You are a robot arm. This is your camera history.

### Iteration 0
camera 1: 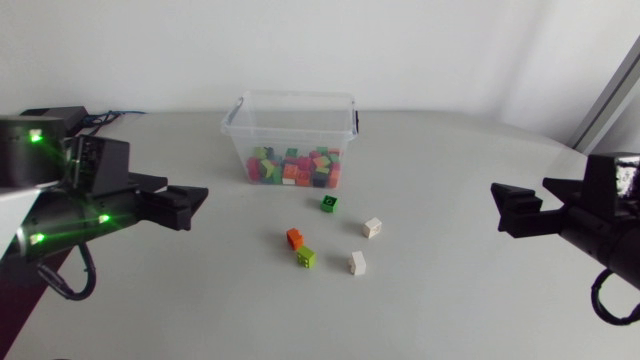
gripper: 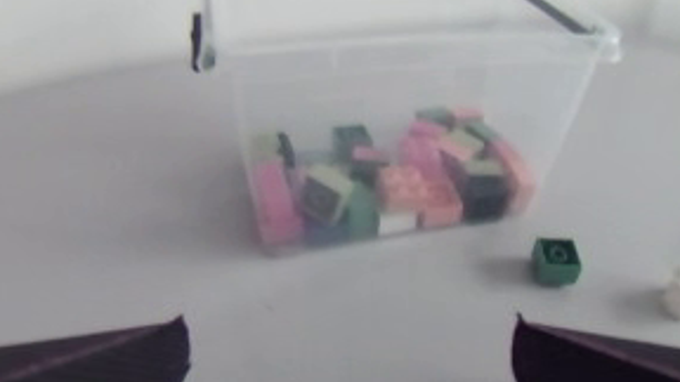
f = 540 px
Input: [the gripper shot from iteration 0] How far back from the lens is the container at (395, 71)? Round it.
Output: That's 30 centimetres.
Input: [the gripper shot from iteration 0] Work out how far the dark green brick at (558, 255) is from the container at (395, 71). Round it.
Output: roughly 20 centimetres

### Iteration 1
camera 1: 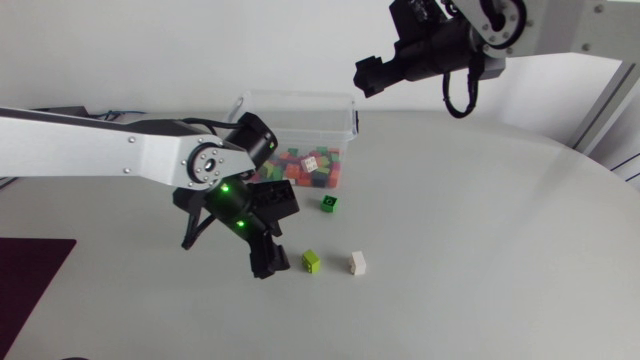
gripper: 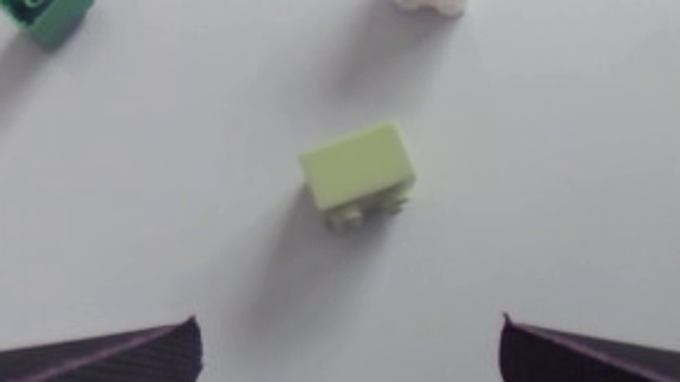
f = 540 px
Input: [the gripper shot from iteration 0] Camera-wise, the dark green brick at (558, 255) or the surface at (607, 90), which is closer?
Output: The closer one is the dark green brick at (558, 255).
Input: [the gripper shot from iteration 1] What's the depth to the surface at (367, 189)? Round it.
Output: Its depth is about 16 centimetres.

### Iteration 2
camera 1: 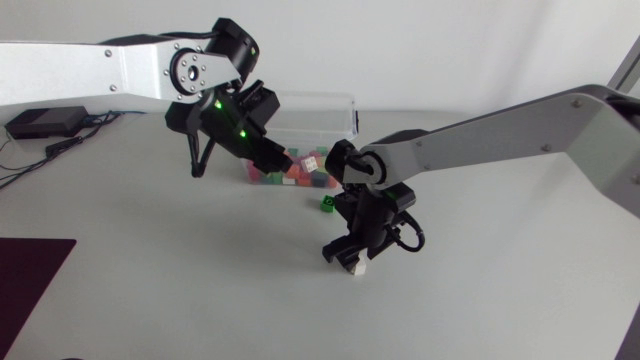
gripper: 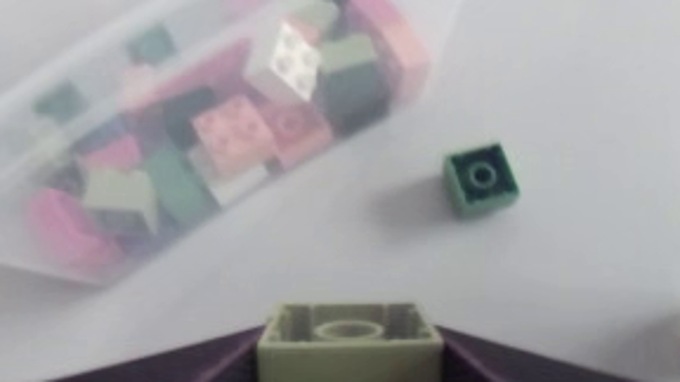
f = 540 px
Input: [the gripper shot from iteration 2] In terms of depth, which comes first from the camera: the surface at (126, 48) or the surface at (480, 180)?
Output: That would be the surface at (126, 48).
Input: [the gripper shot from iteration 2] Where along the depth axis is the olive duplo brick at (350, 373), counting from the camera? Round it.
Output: 9 centimetres.
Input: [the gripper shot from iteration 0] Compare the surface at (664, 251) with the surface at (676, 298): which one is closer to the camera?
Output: The nearer one is the surface at (676, 298).
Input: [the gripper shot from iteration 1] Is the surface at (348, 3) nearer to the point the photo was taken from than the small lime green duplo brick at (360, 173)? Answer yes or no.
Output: No
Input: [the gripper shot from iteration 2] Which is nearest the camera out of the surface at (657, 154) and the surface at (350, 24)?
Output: The surface at (350, 24), I think.
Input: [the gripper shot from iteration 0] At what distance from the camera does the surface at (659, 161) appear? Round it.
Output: It's roughly 52 centimetres from the lens.
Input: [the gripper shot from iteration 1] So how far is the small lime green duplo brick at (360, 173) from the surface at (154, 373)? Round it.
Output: Estimated: 9 centimetres.
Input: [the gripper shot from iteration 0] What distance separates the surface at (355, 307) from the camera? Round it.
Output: About 37 centimetres from the camera.
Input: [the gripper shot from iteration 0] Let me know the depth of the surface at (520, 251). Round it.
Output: About 41 centimetres.
